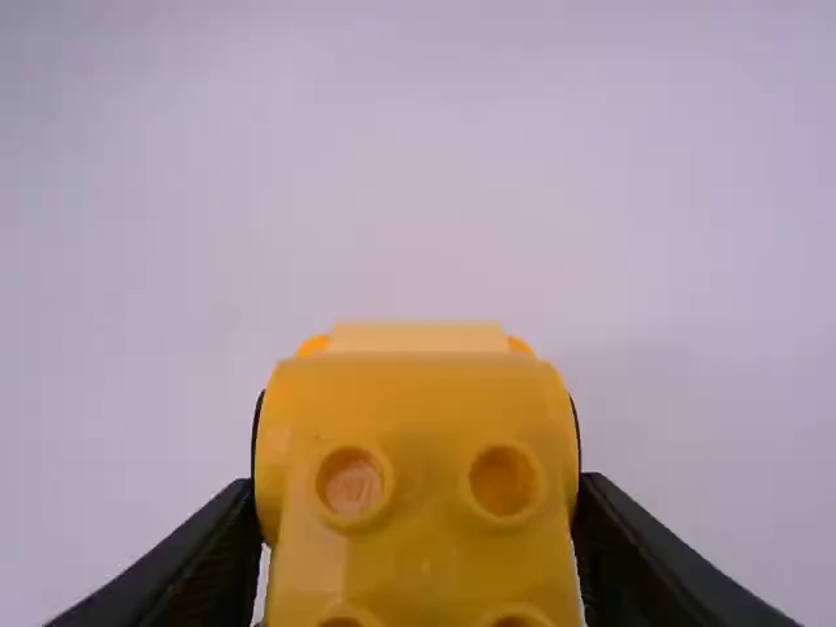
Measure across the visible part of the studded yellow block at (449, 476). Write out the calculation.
Actual size ≈ 4.7 cm
Endpoints: (256, 476), (578, 476)
Size in pixels = 578 − 256 = 322 px
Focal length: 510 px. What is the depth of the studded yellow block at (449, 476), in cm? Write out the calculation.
Distance from the camera = focal length × actual size ÷ size in pixels = 510 × 4.7 ÷ 322 = 7.4 cm
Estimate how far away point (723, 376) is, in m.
0.197
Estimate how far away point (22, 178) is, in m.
0.211
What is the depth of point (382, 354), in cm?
7.9
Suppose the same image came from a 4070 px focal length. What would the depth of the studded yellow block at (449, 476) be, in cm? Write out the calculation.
Distance from the camera = focal length × actual size ÷ size in pixels = 4070 × 4.7 ÷ 322 = 59.4 cm
